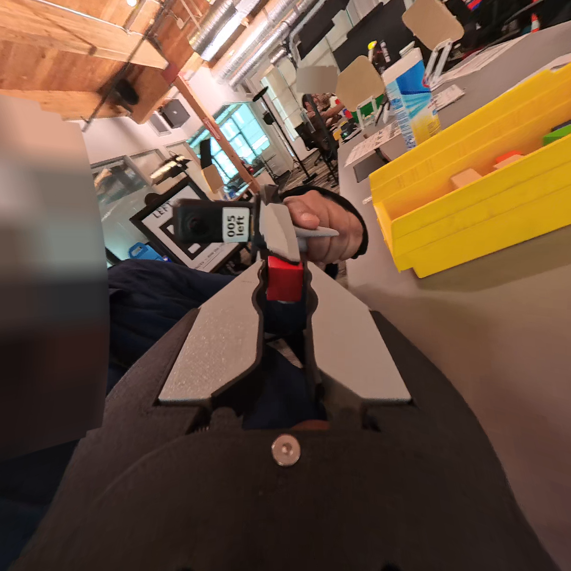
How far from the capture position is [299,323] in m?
0.51

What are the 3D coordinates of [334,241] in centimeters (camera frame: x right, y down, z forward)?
(5.0, -4.5, 24.3)

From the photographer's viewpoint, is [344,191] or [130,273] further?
[344,191]

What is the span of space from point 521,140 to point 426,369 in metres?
0.48

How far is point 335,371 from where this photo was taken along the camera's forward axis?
7.0cm

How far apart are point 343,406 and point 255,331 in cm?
3.6

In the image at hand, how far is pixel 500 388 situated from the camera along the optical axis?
0.19 metres

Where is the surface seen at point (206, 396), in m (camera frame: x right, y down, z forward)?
(-0.021, 0.029, 0.063)

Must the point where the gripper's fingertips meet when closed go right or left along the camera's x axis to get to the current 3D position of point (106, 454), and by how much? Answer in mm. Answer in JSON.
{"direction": "left", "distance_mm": 39}

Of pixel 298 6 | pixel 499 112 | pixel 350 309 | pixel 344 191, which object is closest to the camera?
pixel 350 309

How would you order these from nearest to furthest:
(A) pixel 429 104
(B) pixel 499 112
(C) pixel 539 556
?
(C) pixel 539 556 < (B) pixel 499 112 < (A) pixel 429 104

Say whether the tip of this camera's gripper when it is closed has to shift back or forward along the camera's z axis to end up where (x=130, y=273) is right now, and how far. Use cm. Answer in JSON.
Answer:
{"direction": "forward", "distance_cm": 23.4}

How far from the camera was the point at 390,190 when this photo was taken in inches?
16.40

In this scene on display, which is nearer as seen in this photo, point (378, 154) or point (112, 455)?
point (112, 455)

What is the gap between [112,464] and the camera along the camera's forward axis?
0.166 feet

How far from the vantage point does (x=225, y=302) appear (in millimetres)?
98

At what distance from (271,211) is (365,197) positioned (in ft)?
1.85

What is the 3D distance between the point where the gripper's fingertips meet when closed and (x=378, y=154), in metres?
0.95

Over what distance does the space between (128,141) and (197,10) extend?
221.2 centimetres

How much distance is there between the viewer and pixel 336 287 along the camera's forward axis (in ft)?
0.35

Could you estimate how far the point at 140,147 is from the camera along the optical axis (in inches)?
173.80

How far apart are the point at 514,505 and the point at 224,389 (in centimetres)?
6.5

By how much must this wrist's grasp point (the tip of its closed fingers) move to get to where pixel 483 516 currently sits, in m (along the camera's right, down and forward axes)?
(0.035, 0.054, -0.111)

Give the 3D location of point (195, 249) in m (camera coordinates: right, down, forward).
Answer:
(-0.319, -0.126, 0.847)

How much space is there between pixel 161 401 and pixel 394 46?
6.86 m

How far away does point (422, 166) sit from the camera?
15.48 inches

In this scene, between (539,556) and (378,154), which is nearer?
(539,556)
